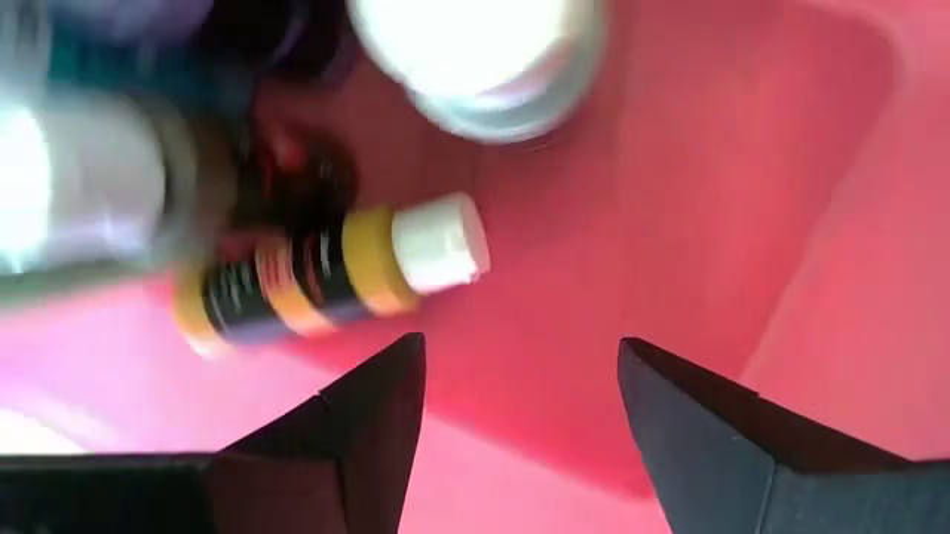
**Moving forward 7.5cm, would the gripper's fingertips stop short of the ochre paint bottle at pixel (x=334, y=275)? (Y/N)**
N

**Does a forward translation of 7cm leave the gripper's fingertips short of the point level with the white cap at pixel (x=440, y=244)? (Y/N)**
N

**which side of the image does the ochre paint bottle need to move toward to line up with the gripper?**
right

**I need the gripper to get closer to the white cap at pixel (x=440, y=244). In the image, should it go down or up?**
up

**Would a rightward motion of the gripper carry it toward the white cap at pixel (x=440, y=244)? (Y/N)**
N

